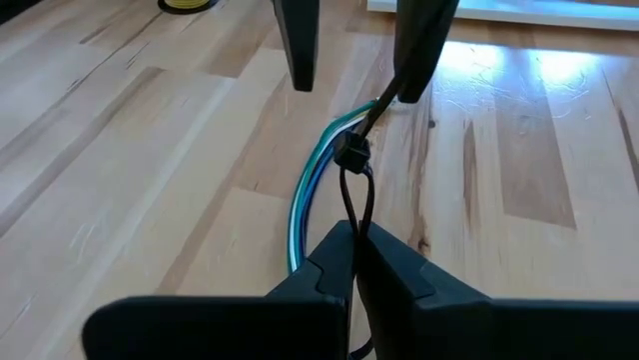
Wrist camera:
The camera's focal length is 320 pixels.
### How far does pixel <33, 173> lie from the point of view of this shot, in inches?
8.7

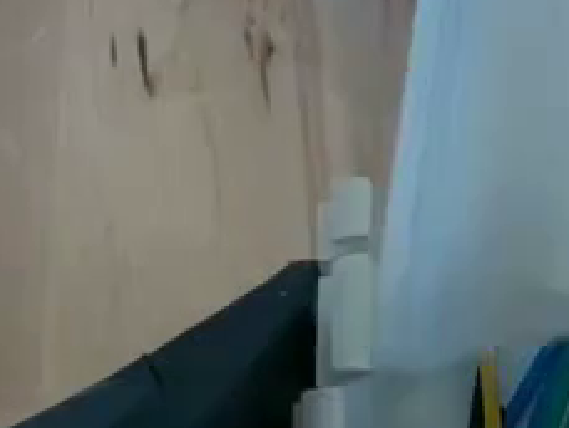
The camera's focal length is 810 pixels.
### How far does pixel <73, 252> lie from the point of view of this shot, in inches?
5.7

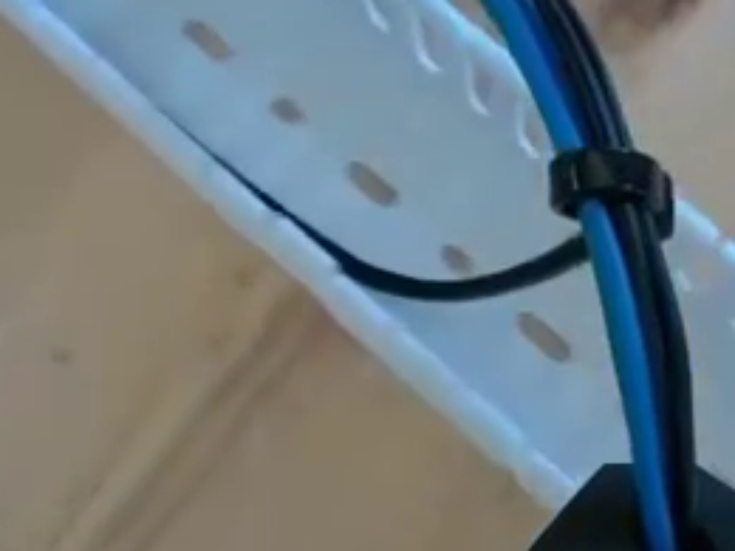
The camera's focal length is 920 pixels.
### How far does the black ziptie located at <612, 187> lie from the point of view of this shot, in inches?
3.3

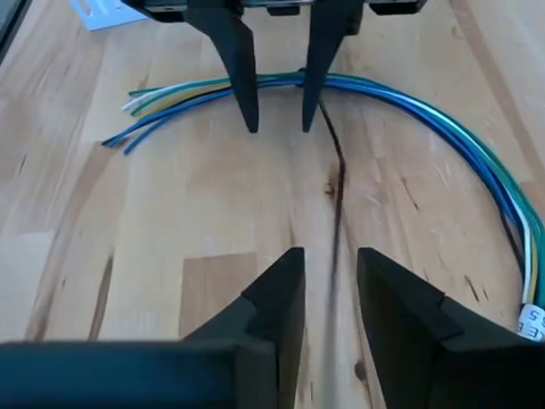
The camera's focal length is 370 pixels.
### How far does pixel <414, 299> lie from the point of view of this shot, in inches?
2.8

